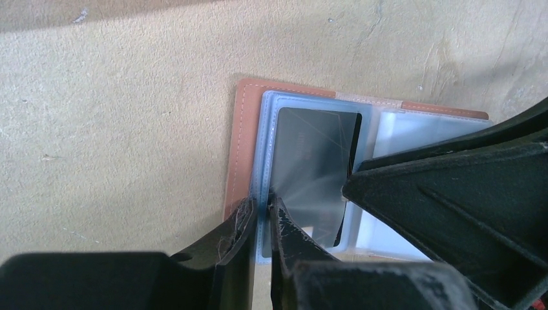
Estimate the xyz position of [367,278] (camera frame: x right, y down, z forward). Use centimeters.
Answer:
(1.0, 1.4, 3.1)

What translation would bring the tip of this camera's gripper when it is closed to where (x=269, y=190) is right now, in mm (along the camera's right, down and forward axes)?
(3, -7, 7)

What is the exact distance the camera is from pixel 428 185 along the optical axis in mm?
122

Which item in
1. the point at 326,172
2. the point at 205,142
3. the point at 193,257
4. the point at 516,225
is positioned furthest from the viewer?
the point at 326,172

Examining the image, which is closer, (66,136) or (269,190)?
(66,136)

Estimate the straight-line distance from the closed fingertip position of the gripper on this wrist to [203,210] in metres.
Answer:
0.033

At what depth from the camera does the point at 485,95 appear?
0.688 feet

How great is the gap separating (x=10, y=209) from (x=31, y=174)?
0.69 inches

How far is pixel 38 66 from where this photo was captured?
0.364 ft

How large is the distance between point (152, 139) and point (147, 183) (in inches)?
0.86

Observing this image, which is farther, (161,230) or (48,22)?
(161,230)

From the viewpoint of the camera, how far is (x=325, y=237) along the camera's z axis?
172 millimetres

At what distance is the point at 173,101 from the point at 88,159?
0.150 feet

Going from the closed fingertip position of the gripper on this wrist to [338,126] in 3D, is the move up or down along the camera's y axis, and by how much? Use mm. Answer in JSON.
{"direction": "up", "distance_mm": 42}

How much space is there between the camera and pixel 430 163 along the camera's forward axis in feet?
0.391

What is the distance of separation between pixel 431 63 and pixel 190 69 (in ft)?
0.506

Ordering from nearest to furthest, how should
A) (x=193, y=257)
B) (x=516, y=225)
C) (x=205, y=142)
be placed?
(x=193, y=257) → (x=516, y=225) → (x=205, y=142)

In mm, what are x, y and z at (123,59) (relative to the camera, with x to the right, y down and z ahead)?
(-68, -43, 121)

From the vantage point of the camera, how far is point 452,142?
14.0cm

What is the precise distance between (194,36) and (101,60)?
4.1 centimetres

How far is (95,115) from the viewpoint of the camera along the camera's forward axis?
4.79 inches

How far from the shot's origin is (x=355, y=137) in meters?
0.161

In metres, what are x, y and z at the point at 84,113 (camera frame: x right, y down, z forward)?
(-0.084, -0.019, 0.120)

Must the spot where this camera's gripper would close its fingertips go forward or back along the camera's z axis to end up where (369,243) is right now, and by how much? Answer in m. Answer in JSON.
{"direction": "forward", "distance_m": 0.033}

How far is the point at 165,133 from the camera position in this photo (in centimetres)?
13.4

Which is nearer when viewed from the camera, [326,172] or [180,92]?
[180,92]

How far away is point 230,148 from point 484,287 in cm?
12.9
